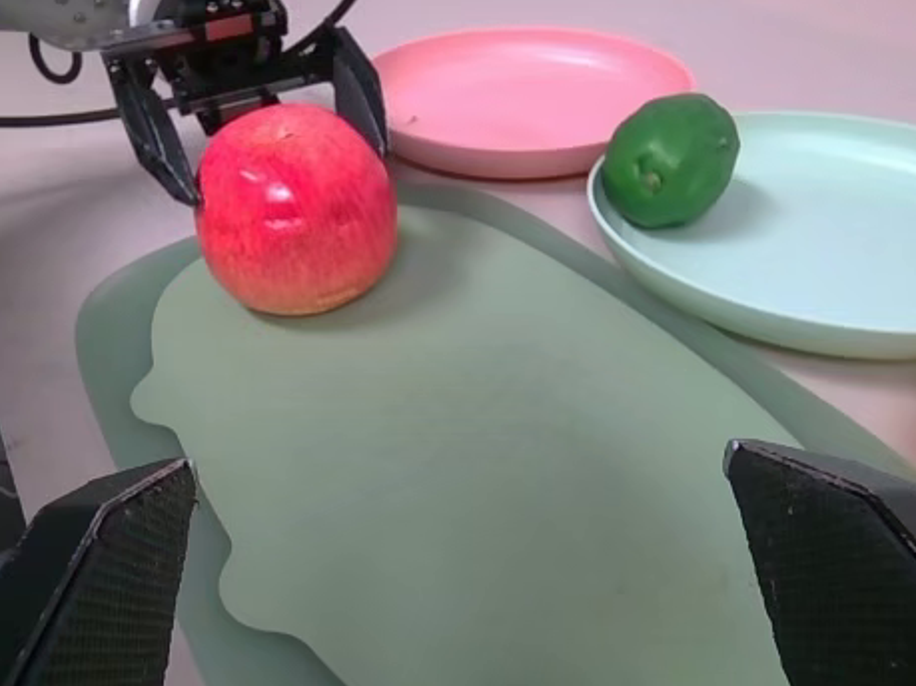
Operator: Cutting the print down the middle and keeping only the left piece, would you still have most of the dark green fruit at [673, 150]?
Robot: no
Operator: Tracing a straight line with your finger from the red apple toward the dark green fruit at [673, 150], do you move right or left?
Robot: right
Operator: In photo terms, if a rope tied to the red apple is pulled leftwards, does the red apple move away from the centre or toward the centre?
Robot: away from the centre
